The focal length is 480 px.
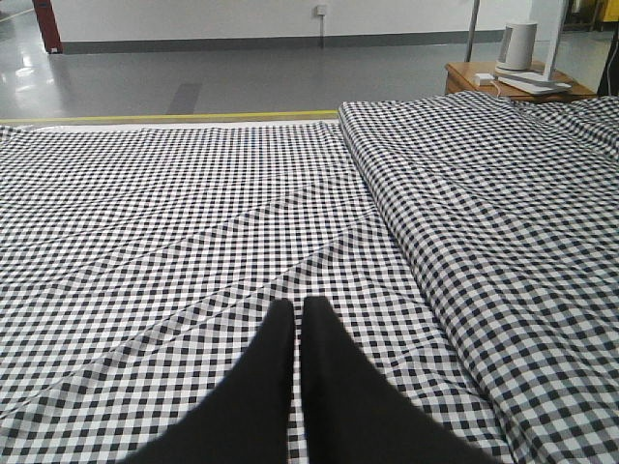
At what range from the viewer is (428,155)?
3.525ft

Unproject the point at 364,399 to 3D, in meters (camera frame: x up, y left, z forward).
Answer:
(-0.029, -0.010, 0.074)

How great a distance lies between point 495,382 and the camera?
1.845ft

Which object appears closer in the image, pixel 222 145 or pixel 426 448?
pixel 426 448

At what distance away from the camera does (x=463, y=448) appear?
0.06 metres

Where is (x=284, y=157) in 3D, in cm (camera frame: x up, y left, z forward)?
(14.9, 3.8, 125.7)

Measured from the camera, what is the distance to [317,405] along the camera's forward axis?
0.08m

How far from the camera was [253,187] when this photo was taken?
111.4 cm

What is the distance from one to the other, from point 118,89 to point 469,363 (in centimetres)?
355.3

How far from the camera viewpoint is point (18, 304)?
30.59 inches

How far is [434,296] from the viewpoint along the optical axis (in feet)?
2.35

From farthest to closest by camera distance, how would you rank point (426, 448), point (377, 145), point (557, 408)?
point (377, 145), point (557, 408), point (426, 448)

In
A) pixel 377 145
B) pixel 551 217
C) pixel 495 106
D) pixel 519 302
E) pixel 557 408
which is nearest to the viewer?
pixel 557 408

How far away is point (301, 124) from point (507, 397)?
3.523 feet

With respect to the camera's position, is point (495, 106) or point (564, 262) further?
point (495, 106)

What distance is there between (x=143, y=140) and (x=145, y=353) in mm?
837

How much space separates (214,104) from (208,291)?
262.9cm

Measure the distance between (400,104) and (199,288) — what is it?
84.0 cm

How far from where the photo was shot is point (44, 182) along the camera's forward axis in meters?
1.16

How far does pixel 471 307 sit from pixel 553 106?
1044mm

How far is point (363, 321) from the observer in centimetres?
72.8

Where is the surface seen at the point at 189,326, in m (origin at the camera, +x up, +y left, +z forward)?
(-0.170, 0.165, 0.721)

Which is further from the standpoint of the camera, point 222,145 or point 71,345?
point 222,145
